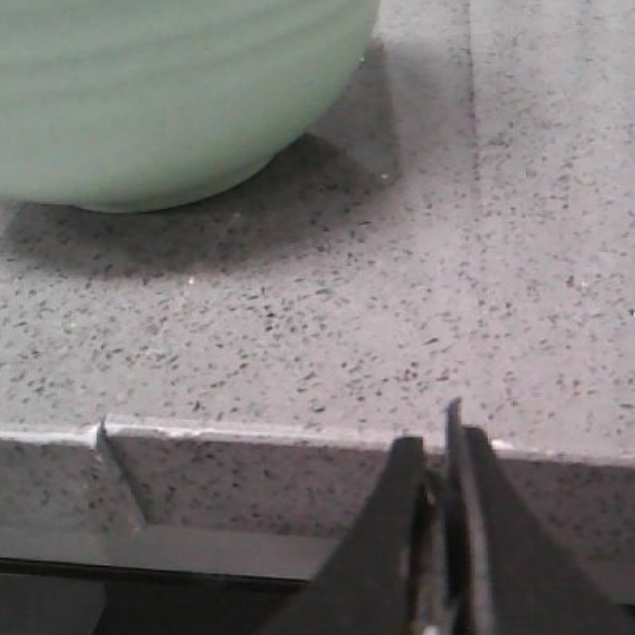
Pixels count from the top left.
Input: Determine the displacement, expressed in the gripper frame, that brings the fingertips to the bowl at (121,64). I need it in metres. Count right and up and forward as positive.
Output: (-0.079, 0.053, 0.100)
